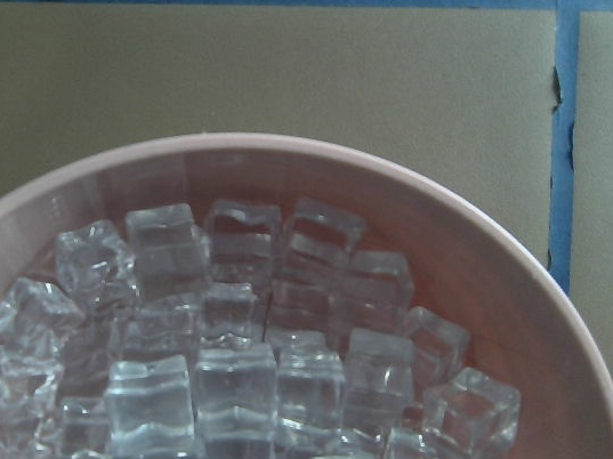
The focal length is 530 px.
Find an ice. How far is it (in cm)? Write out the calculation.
Location: (472, 411)
Endpoints: (431, 443), (514, 388)
Size in pixels = sqrt((514 - 431)**2 + (443 - 388)**2) = 100 px
Real size ~ 3.1 cm
Depth = focal length * real size / size in pixels = 530 * 3.1 / 100 = 16.4 cm
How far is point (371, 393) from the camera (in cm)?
16.8
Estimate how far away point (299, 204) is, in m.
0.167
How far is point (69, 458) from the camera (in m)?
0.170
